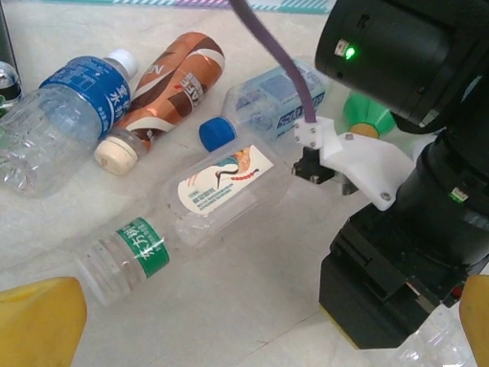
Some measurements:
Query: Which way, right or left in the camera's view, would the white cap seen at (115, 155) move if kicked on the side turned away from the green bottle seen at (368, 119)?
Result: Right
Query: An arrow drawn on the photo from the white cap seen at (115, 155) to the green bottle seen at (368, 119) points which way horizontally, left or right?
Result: Right
